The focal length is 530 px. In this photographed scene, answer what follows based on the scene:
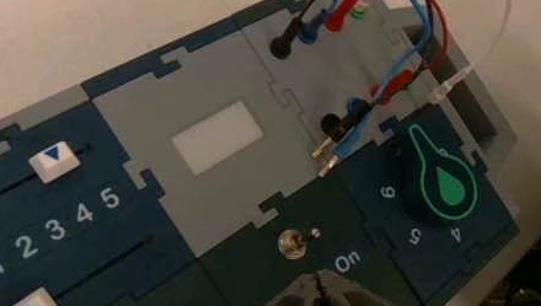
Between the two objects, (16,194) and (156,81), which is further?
(156,81)

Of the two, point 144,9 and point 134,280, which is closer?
point 134,280

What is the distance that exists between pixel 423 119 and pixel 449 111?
0.025m

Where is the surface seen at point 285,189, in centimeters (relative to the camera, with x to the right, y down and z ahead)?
(0.9, 2.2, 30.3)

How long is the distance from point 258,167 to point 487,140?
0.176 m

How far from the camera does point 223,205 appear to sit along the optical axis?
287mm

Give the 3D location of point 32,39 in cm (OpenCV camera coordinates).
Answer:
(-15.9, -7.5, 36.7)

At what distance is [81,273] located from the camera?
250 millimetres

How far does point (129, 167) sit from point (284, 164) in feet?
0.284

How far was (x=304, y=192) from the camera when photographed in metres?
0.307

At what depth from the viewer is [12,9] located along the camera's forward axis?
1.211ft

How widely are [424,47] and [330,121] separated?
4.39 inches

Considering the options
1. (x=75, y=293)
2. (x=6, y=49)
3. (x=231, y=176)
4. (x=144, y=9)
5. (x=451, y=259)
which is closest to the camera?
(x=75, y=293)

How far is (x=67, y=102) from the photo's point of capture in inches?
10.84

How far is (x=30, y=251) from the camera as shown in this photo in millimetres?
246

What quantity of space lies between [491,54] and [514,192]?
5.44 inches

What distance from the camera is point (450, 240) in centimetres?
33.1

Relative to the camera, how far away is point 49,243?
0.250 m

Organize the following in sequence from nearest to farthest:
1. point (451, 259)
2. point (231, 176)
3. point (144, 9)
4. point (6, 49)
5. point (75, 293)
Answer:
1. point (75, 293)
2. point (231, 176)
3. point (451, 259)
4. point (6, 49)
5. point (144, 9)

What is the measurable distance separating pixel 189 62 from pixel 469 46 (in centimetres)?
31.6

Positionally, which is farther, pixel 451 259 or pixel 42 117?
pixel 451 259

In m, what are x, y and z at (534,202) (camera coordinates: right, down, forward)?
(0.244, 0.046, 0.483)

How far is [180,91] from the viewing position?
29.9 cm
